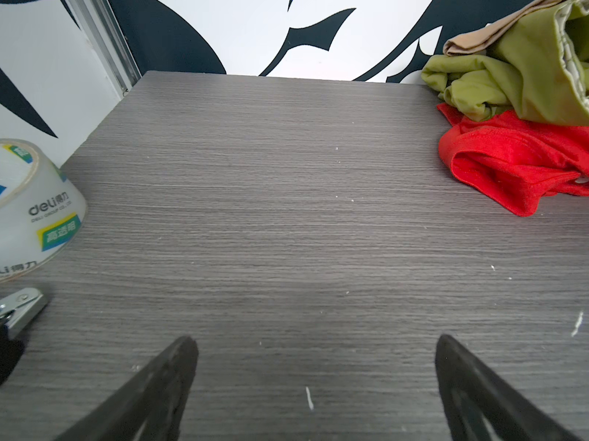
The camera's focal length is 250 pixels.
Which way should you move, and how far in each direction, so you point directly at the red cloth @ <523, 168>? -> Right: 19.2 centimetres, up: 2.1 centimetres
If we only count the gripper's forward direction, how far is the red cloth @ <523, 168> from the fingertips? -> 15.0 centimetres
